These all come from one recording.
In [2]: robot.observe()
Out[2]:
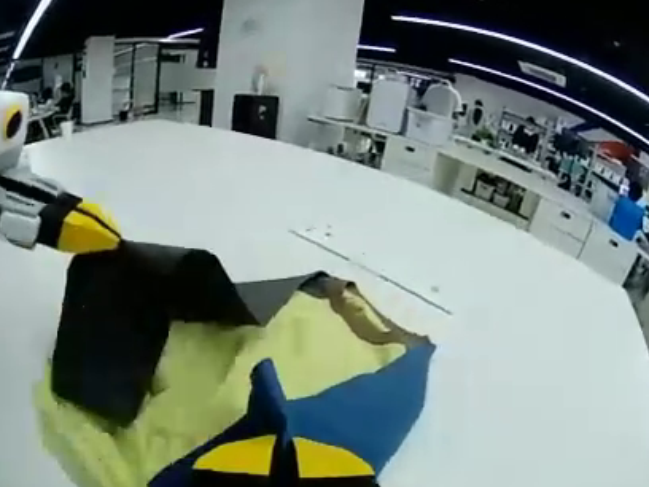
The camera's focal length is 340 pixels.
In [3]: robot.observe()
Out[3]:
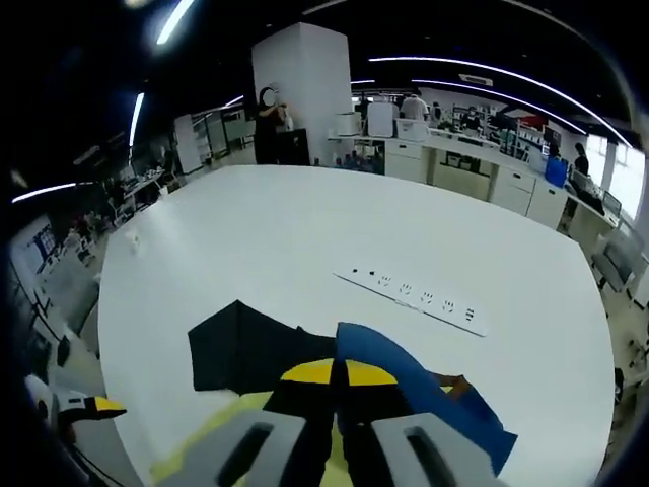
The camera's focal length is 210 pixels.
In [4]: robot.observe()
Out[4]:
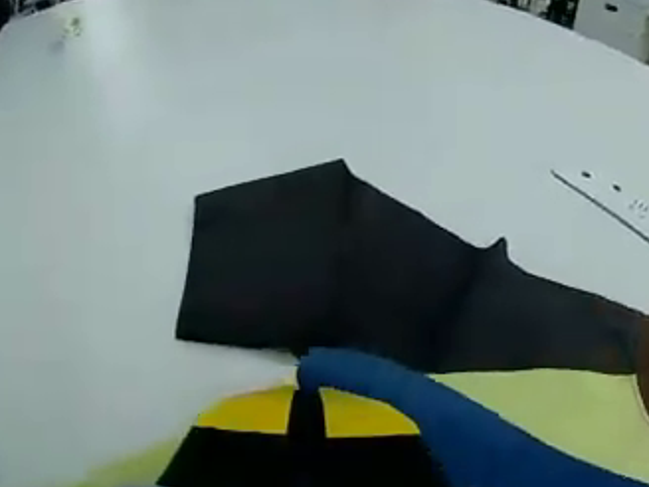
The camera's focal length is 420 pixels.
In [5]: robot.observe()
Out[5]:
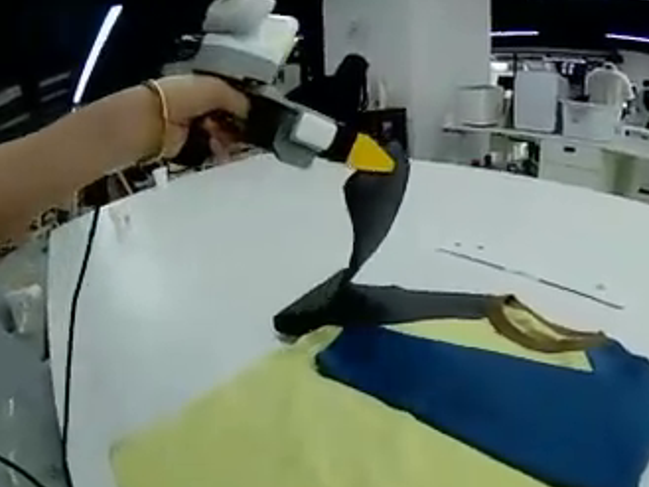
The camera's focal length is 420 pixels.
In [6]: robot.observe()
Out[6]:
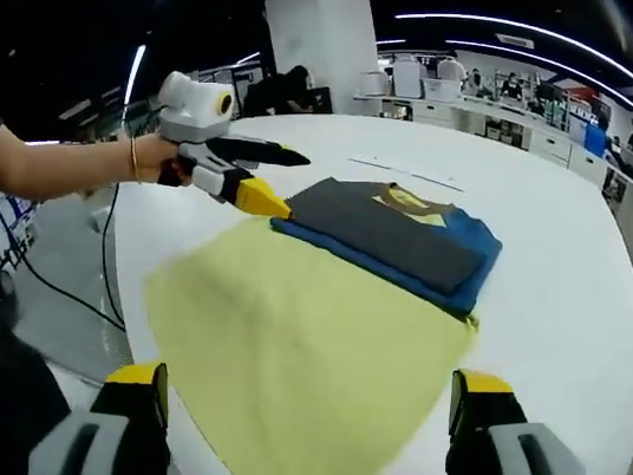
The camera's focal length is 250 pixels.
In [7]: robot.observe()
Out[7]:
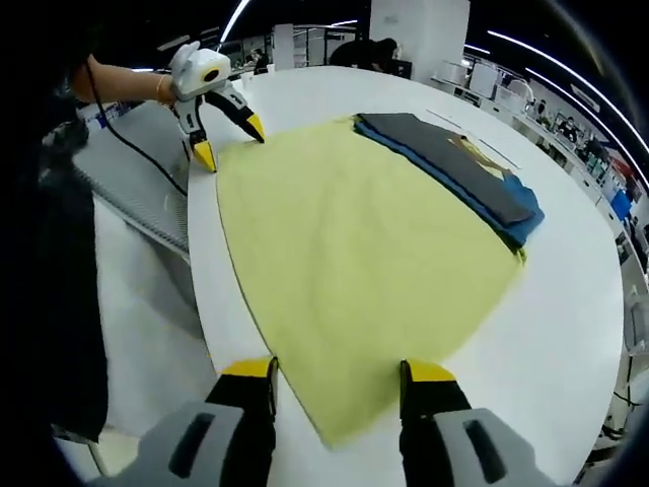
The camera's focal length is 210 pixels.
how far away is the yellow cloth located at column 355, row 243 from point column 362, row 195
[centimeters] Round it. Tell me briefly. About 6 centimeters apart.
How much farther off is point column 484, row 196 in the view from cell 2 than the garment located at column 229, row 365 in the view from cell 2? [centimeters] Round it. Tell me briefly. 396 centimeters farther.
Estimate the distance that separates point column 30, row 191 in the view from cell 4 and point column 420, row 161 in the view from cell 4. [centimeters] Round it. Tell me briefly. About 36 centimeters, straight-line.
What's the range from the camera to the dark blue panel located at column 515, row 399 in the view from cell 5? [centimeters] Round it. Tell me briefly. About 29 centimeters.
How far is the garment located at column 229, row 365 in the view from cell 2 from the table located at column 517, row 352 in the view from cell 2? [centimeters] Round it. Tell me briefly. About 34 centimeters apart.
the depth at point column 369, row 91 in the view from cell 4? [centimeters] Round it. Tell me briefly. Approximately 44 centimeters.
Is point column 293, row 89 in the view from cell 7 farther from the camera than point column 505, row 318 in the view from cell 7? yes
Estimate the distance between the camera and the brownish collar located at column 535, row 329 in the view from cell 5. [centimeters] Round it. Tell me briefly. About 38 centimeters from the camera.
